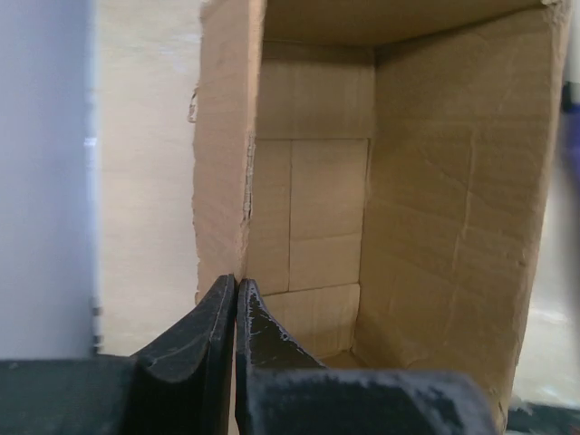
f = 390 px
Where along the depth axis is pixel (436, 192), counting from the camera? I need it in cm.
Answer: Around 25.6 cm.
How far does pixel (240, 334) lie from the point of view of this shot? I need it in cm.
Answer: About 8.8 cm from the camera.
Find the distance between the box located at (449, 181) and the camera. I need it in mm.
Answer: Roughly 248 mm from the viewpoint.
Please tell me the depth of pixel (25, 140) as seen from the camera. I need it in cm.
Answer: 29.7 cm from the camera.
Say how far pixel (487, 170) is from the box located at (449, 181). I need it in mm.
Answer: Just about 26 mm.
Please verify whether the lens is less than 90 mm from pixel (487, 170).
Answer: No.
